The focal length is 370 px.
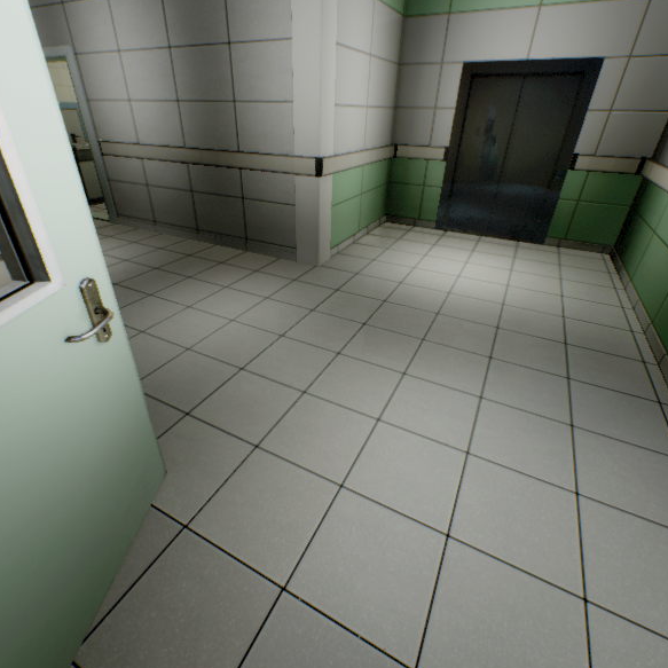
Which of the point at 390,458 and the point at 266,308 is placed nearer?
the point at 390,458

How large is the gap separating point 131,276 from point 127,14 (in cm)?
287

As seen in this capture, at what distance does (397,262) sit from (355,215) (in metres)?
0.99

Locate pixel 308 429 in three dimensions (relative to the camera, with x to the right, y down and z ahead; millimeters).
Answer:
(-147, 533, 2077)

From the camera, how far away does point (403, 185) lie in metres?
5.62

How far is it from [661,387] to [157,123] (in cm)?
551

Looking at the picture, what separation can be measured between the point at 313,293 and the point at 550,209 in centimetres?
358

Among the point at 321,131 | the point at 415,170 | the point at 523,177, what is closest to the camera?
the point at 321,131

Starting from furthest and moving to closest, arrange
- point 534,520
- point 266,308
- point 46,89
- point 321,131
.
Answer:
point 321,131, point 266,308, point 534,520, point 46,89

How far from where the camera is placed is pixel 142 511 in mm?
1545

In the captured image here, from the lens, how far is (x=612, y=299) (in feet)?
12.1

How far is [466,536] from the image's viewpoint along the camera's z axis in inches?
62.8

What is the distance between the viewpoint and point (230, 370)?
8.22 feet

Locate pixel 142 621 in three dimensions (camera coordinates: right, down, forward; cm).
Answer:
(-67, 100, 128)

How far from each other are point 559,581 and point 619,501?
0.58 m

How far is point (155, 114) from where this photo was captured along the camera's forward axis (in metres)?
4.27

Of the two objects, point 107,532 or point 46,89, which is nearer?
point 46,89

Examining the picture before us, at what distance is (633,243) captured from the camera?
4089mm

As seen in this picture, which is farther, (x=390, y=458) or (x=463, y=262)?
(x=463, y=262)

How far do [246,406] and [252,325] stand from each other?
3.17 feet

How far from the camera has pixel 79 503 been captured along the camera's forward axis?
1146 mm

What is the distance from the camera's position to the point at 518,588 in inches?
56.5

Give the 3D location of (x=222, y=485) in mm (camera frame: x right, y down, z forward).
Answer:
(-534, 719, 1750)
